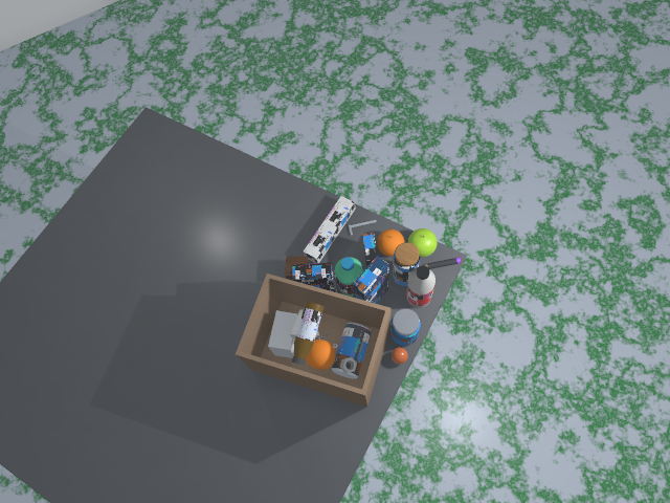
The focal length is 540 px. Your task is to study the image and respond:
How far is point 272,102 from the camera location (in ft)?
9.26

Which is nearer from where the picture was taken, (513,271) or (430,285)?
(430,285)

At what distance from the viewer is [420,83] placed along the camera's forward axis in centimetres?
279.2

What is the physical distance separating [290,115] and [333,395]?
1819mm

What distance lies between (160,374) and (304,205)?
58.6 cm

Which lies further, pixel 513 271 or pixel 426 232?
pixel 513 271

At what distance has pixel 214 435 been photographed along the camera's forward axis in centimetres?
129.7

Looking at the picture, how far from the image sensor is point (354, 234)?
148.0 centimetres

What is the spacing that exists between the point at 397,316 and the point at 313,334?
8.01 inches

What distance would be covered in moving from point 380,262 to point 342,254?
0.739 ft

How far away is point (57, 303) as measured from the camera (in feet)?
4.83

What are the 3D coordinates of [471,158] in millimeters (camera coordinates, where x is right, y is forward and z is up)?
(652, 2586, 442)

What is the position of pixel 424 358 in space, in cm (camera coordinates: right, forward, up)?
(36.7, 222.3, -44.0)

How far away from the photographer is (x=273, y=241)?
1.49 m

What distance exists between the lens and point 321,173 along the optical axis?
2.62m

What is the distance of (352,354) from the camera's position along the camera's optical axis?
4.195 ft

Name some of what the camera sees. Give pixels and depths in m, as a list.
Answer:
- box (283, 334): 1.282 m
- jar (405, 327): 1.259 m
- bottle (420, 286): 1.264 m

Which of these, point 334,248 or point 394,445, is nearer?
point 334,248
